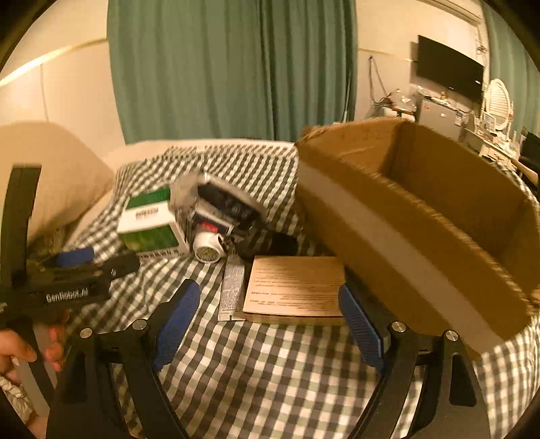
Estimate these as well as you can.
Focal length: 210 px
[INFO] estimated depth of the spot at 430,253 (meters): 0.110
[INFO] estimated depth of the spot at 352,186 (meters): 0.157
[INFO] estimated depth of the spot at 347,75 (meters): 1.472
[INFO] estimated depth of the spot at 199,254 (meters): 0.264
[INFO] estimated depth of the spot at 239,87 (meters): 1.494
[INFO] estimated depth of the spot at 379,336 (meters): 0.064
